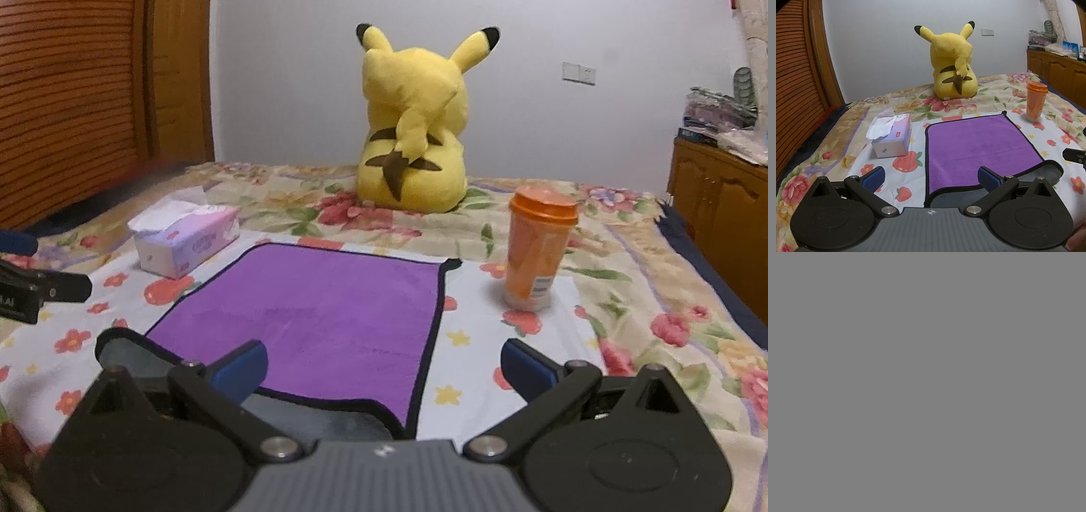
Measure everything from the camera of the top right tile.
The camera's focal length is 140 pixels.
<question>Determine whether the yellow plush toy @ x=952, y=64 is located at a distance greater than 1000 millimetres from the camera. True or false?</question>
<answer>false</answer>
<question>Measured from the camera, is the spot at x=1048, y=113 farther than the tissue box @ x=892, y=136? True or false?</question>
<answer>true</answer>
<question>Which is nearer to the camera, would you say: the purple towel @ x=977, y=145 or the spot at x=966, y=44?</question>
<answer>the purple towel @ x=977, y=145</answer>
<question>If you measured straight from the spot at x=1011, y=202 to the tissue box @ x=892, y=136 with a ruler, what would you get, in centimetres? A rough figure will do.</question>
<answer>roughly 34 centimetres</answer>
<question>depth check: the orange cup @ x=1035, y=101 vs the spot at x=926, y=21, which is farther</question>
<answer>the spot at x=926, y=21</answer>
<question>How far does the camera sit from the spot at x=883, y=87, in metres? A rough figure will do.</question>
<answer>roughly 1.65 metres</answer>
